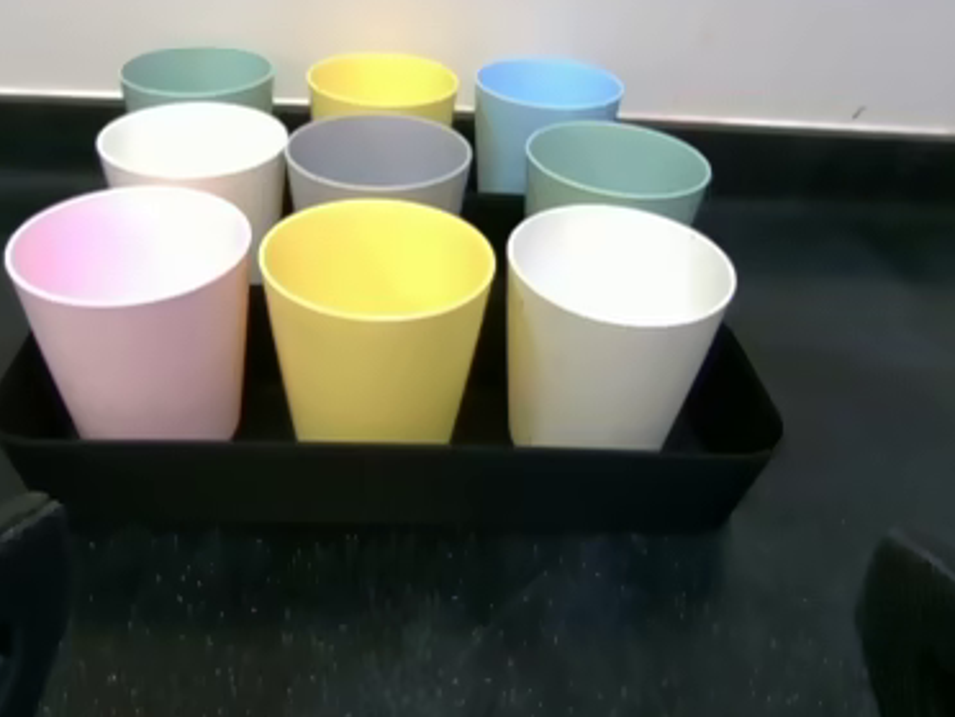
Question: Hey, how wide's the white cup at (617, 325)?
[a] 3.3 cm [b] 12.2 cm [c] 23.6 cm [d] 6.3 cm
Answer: d

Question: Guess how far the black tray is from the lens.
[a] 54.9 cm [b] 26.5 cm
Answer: b

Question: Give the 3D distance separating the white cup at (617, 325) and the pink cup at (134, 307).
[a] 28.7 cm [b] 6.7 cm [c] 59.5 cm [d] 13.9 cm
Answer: d

